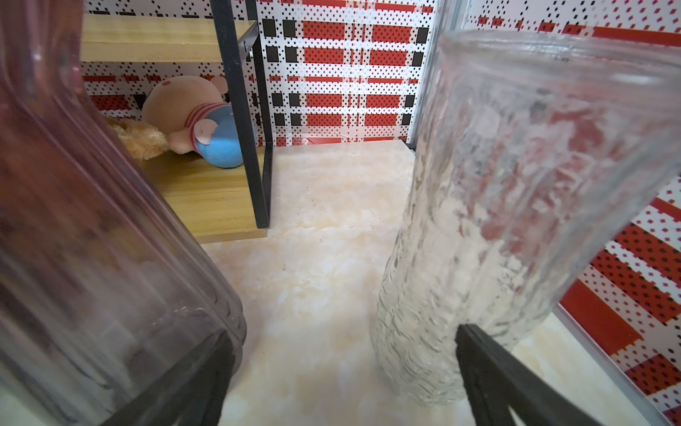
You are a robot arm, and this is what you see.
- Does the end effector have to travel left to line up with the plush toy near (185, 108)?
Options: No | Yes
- Yes
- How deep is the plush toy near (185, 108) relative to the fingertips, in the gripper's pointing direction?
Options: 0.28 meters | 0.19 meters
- 0.28 meters
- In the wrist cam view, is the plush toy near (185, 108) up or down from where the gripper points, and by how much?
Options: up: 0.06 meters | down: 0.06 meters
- up: 0.06 meters
